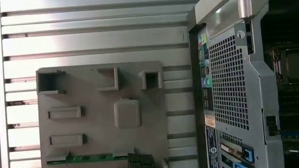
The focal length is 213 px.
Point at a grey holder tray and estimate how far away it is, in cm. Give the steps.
Pixel: (85, 89)
Endpoints: (39, 128), (168, 121)
Size in the image = √((168 - 39)² + (128 - 121)²) = 129 px
True size ≈ 21.9 cm
Depth = focal length · true size / size in the image = 213 · 21.9 / 129 = 36.2 cm
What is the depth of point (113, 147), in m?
0.361
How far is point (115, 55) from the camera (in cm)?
37.3
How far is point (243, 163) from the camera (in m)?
0.242
